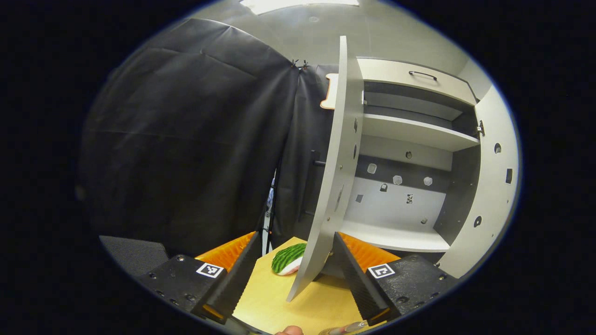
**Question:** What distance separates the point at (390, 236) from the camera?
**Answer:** 42.5 centimetres

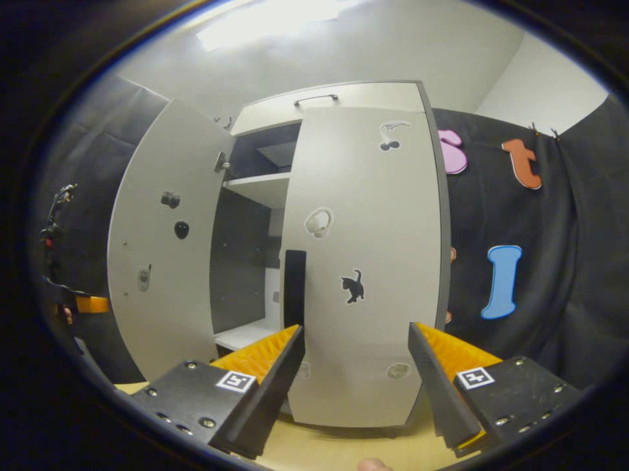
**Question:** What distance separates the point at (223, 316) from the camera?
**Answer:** 49.4 centimetres

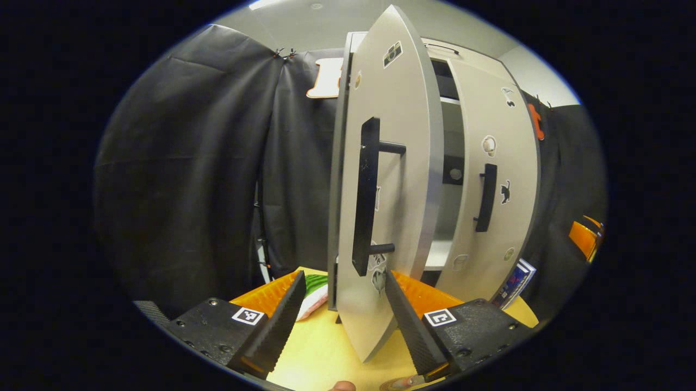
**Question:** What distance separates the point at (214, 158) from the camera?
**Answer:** 44.6 centimetres

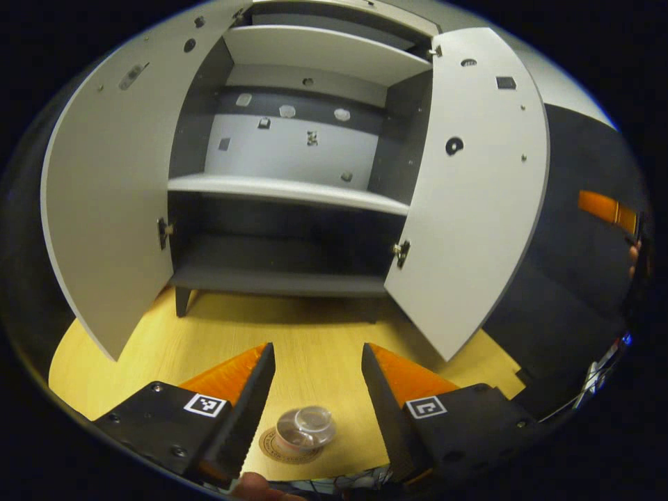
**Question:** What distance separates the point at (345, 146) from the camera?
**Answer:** 58.2 centimetres

